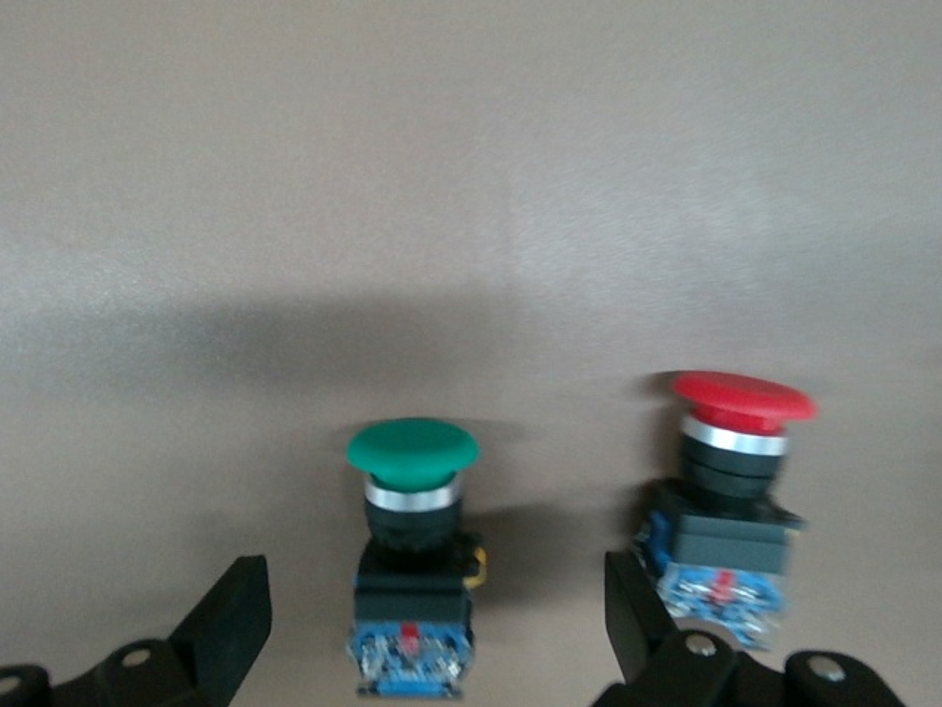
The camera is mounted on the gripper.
**sideways move needed to align with the red-capped button at pixel (733, 485) in millimeters? Answer in a sentence.**
The lateral move that lines the hand up with the red-capped button at pixel (733, 485) is 85 millimeters right.

**Need the vertical delta between the gripper's pointing axis and the red-capped button at pixel (733, 485) in end-effector coordinates. Use millimeters. Answer in a sentence.**
In the wrist view, the vertical jog that puts the tool tip in line with the red-capped button at pixel (733, 485) is 23 millimeters up.

**How much left-right adjustment before the fingers are lined up with the green button at pixel (415, 554) in millimeters? Answer in a sentence.**
Centering the tool tip on the green button at pixel (415, 554) calls for a sideways translation of 6 millimeters left.

